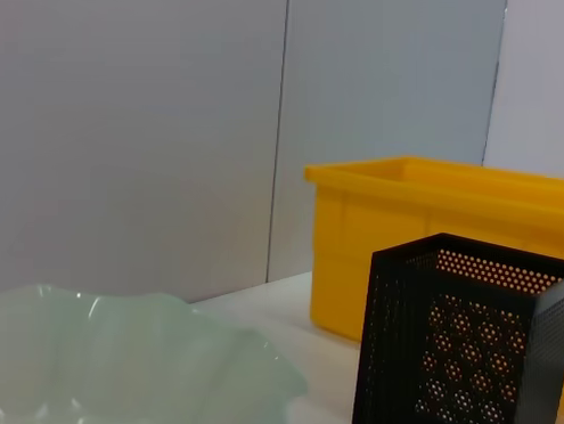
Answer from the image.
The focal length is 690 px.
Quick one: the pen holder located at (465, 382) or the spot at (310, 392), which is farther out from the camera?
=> the spot at (310, 392)
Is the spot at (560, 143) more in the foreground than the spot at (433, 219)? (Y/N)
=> N
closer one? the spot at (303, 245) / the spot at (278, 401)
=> the spot at (278, 401)
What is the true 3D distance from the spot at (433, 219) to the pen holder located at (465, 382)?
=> 16.3 centimeters
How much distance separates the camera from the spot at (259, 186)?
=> 59.3 centimeters
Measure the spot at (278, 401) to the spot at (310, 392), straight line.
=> 11.9 centimeters
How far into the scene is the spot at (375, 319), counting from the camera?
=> 31.2 centimeters
